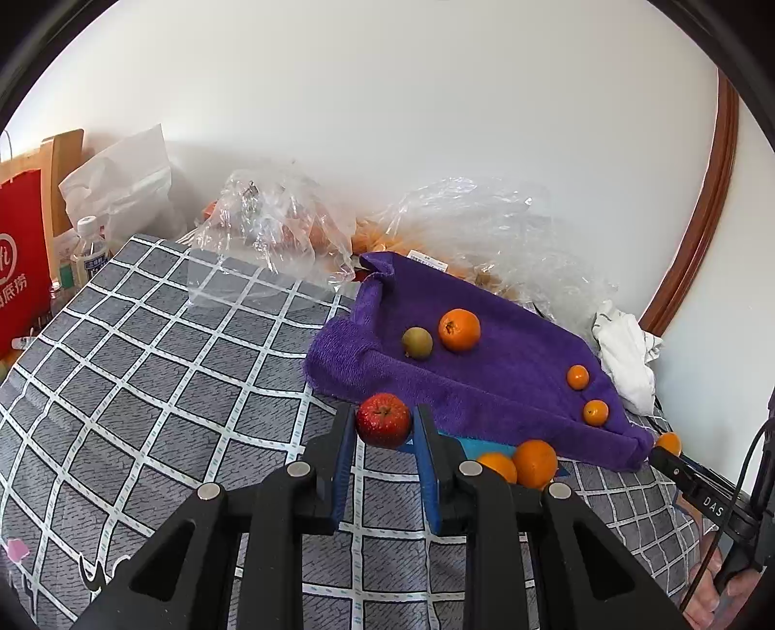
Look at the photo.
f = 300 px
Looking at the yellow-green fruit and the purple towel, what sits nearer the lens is the purple towel.
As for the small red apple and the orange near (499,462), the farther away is the orange.
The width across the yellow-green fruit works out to 27 mm.
